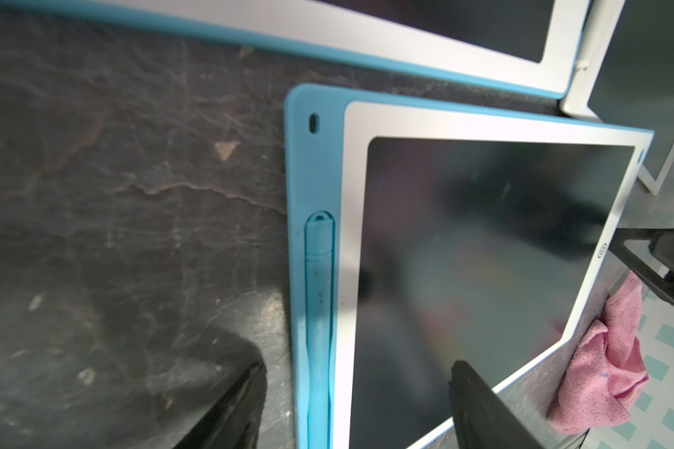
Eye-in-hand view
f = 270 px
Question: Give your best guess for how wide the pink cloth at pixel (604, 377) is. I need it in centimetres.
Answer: Just about 8.1 cm.

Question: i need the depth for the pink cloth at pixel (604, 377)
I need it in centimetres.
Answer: Roughly 28.9 cm.

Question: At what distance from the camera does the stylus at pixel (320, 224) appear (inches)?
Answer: Maybe 3.3 in.

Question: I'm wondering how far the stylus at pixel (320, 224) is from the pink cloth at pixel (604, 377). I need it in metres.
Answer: My estimate is 0.381 m.

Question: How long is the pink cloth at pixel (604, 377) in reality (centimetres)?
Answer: About 15.9 cm.

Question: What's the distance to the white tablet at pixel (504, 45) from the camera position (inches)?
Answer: It's roughly 4.0 in from the lens.

